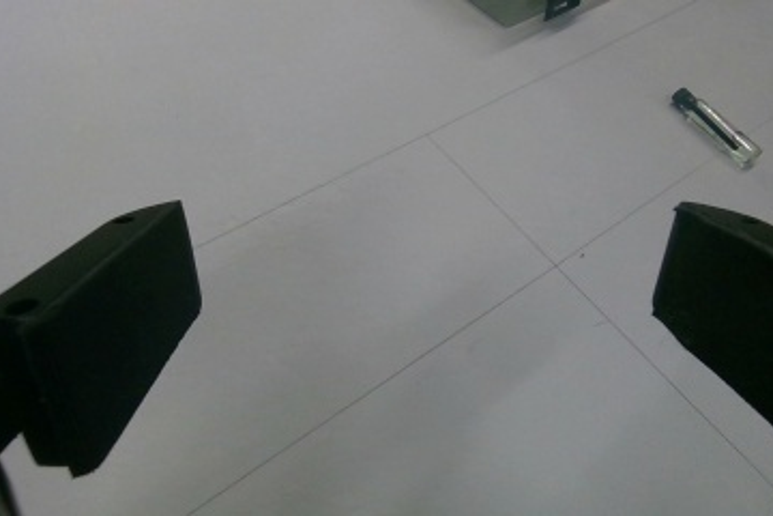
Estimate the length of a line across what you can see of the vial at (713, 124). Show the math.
Actual span ≈ 5.1 cm
Edges: (679, 91), (752, 161)
Span in pixels = √((752 - 679)² + (161 - 91)²) = 101 px
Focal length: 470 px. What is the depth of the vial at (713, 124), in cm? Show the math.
Depth = focal length · actual span / span in pixels = 470 · 5.1 / 101 = 23.7 cm
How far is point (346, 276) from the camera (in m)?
0.193
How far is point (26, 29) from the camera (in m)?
0.274
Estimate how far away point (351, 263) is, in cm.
19.7
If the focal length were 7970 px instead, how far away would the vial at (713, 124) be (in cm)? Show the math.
Depth = focal length · actual span / span in pixels = 7970 · 5.1 / 101 = 402.4 cm
